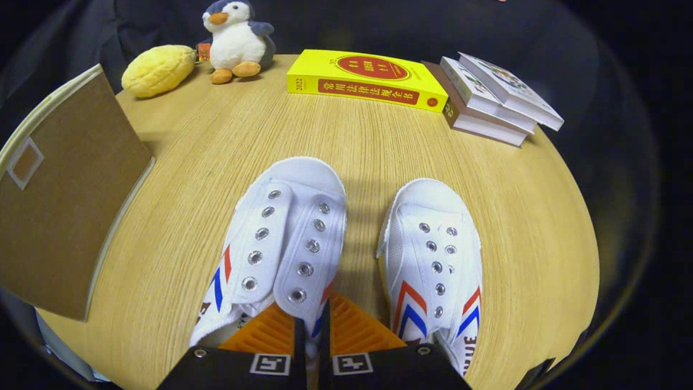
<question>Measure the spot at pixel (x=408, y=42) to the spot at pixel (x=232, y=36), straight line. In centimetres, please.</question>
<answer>Estimated: 42.1 centimetres.</answer>
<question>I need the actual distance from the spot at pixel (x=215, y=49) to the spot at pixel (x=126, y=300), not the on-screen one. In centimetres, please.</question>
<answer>46.8 centimetres or so.</answer>
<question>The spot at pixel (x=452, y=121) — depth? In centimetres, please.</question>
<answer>Estimated at 32.0 centimetres.</answer>
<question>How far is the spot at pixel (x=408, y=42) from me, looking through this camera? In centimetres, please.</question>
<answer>Around 47.0 centimetres.</answer>
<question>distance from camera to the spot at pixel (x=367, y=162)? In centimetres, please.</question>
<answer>Somewhere near 25.4 centimetres.</answer>
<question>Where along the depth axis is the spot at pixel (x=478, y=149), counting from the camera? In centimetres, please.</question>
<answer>Somewhere near 30.3 centimetres.</answer>
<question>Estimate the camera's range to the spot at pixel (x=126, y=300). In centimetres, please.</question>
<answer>Maybe 12.0 centimetres.</answer>
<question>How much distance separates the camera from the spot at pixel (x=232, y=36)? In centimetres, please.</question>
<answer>Maybe 29.5 centimetres.</answer>
